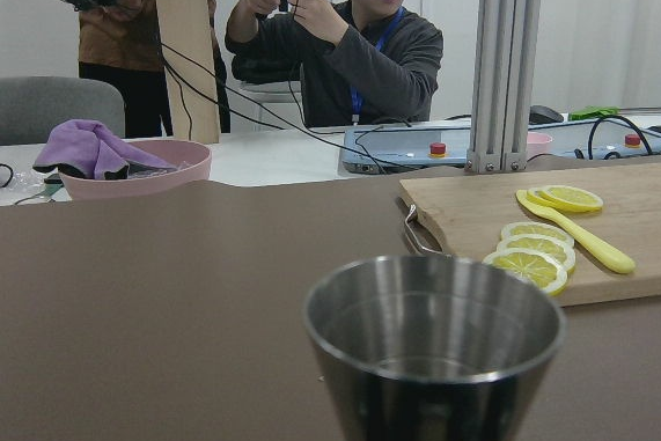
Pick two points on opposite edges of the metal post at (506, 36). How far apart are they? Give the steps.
Physical span ≈ 6.4 cm
Endpoints: (478, 34), (535, 38)
Span in pixels = sqrt((535 - 478)^2 + (38 - 34)^2) = 57 px
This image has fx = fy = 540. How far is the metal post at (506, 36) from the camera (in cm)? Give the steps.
Distance = focal length * physical span / span in pixels = 540 * 6.4 / 57 = 60.6 cm
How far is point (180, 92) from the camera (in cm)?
112.5
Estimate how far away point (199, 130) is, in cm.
116.3
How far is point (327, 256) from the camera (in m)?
0.453
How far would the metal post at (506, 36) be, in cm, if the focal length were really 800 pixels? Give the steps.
Distance = focal length * physical span / span in pixels = 800 * 6.4 / 57 = 89.8 cm
